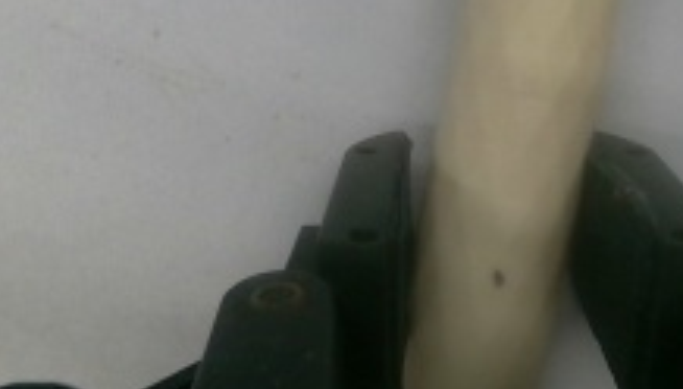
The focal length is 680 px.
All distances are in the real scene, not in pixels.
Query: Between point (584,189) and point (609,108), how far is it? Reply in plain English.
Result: Best guess: 29 mm.
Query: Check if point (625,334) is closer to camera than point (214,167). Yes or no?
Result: Yes
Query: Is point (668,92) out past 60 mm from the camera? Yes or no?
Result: Yes
